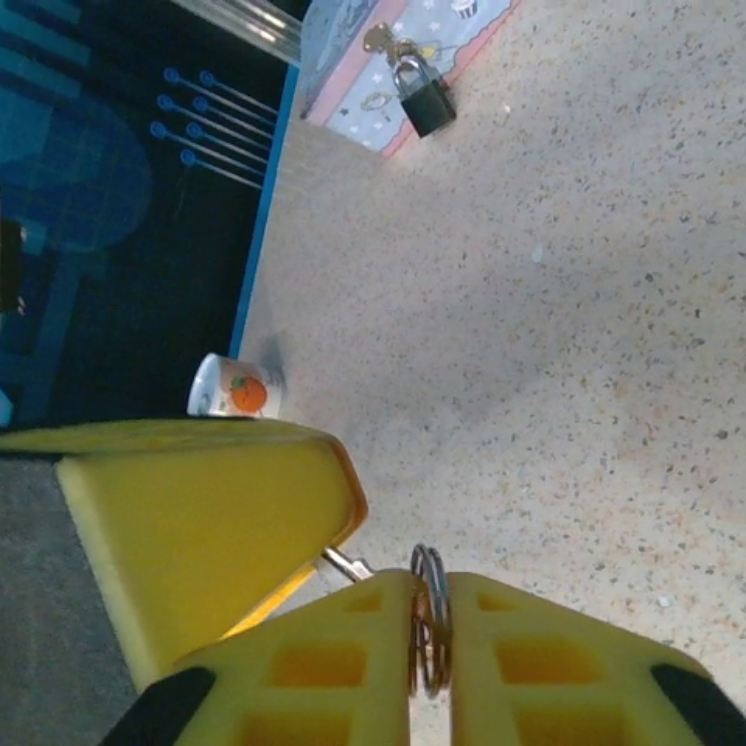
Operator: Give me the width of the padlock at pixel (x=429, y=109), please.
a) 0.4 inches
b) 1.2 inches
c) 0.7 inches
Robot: b
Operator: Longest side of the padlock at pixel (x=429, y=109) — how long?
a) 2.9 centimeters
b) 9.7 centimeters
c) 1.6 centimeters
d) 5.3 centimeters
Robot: d
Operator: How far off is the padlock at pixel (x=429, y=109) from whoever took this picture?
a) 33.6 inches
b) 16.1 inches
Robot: b
